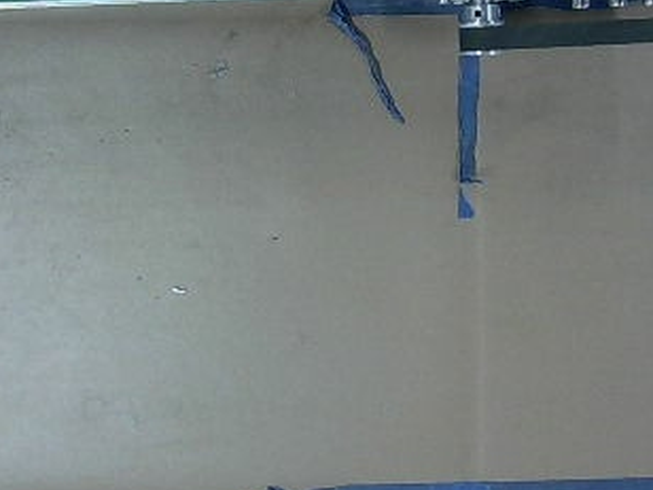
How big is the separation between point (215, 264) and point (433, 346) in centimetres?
11.3

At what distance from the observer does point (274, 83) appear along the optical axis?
46.2cm

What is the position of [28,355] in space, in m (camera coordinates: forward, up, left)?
(0.493, -0.053, 0.144)

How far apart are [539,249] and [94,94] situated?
0.223 meters

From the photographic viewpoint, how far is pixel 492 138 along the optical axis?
0.461 meters

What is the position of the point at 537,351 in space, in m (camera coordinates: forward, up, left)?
(0.479, -0.052, -0.103)

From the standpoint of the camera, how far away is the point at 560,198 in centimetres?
46.4

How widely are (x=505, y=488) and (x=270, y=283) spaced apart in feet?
0.508

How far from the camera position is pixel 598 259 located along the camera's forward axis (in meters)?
0.469

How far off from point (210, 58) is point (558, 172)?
6.80 inches

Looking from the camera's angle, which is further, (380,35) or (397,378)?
(397,378)

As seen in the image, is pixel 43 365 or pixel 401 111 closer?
pixel 401 111

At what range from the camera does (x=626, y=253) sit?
0.467 meters

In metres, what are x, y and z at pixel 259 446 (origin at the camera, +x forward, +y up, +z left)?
(0.496, -0.099, 0.032)

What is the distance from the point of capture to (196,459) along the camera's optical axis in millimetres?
499

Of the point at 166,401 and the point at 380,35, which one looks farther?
the point at 166,401

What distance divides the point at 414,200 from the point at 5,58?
20.3 cm

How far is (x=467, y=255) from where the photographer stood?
47.2cm

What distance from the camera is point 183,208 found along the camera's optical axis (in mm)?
475

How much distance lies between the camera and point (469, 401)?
19.12 inches

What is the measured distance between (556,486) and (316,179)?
193mm
